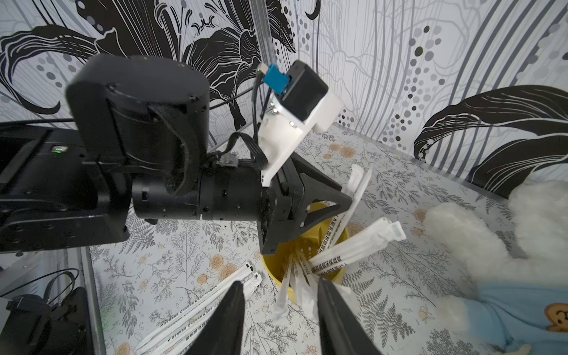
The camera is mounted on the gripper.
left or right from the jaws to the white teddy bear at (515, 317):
Right.
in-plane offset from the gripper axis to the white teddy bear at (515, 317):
11 inches to the right, 6 inches down.
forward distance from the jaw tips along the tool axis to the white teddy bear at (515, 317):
3 inches.
